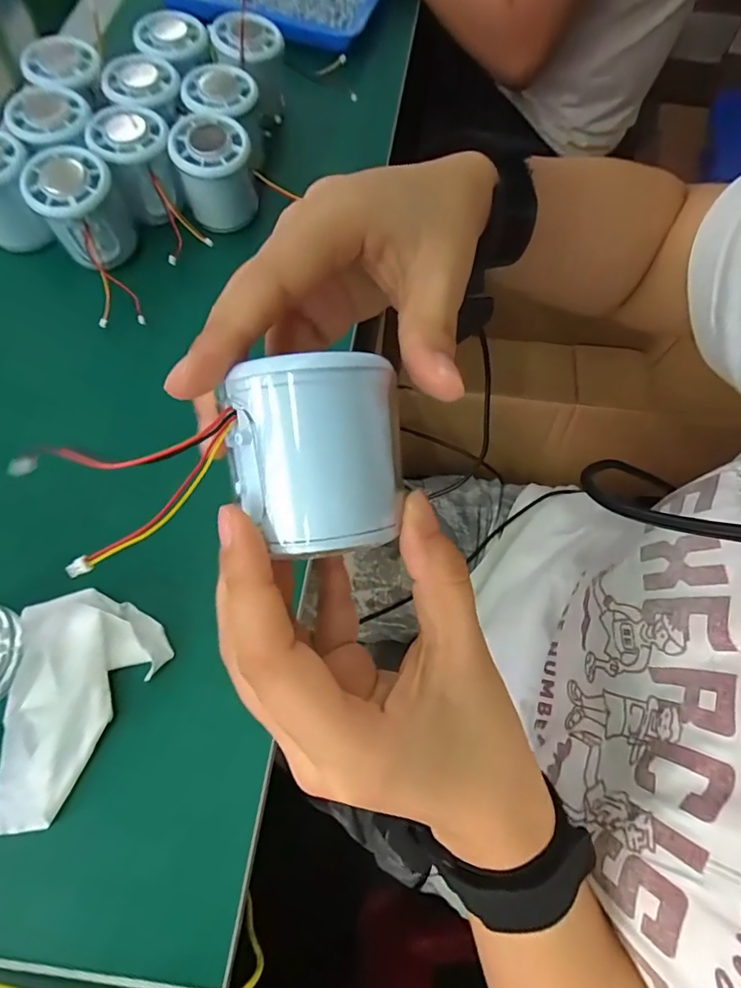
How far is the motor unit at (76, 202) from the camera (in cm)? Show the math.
Edge pixels: (37, 153), (127, 261)
True span ≈ 10.1 cm
Apparent span = sqrt((127 - 37)^2 + (261 - 153)^2) = 141 px
Focal length ≈ 490 px
Depth = focal length * true span / apparent span = 490 * 10.1 / 141 = 35.1 cm
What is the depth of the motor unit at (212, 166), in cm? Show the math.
Edge pixels: (191, 113), (236, 232)
True span ≈ 9.8 cm
Apparent span = sqrt((236 - 191)^2 + (232 - 113)^2) = 127 px
Depth = focal length * true span / apparent span = 490 * 9.8 / 127 = 37.8 cm
